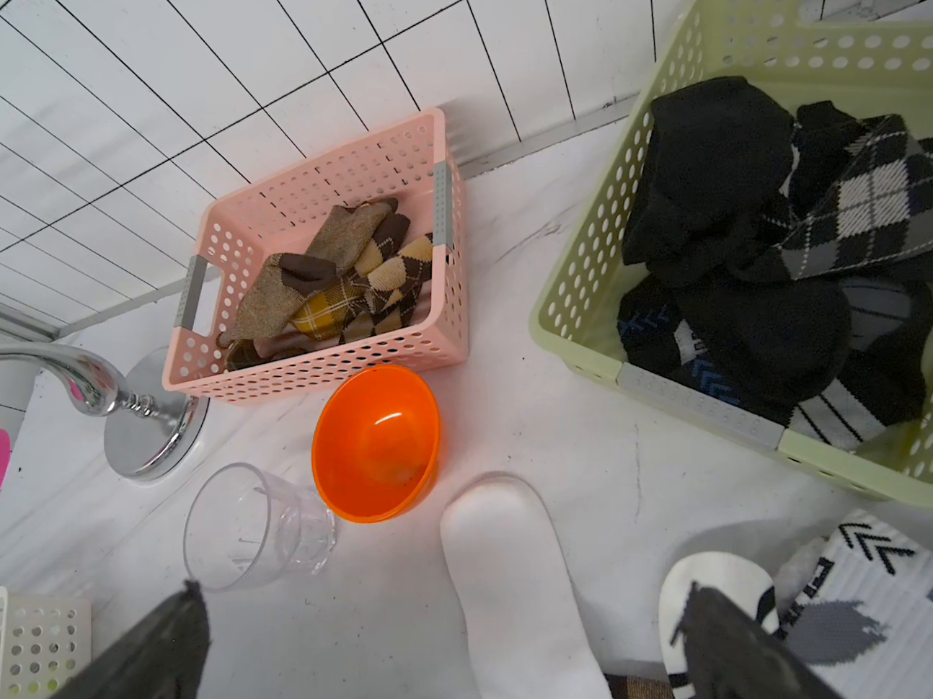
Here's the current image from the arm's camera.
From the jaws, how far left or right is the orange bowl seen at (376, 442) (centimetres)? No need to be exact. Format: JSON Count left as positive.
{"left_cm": 6}
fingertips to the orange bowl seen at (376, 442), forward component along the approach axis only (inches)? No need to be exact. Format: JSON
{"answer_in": 10}
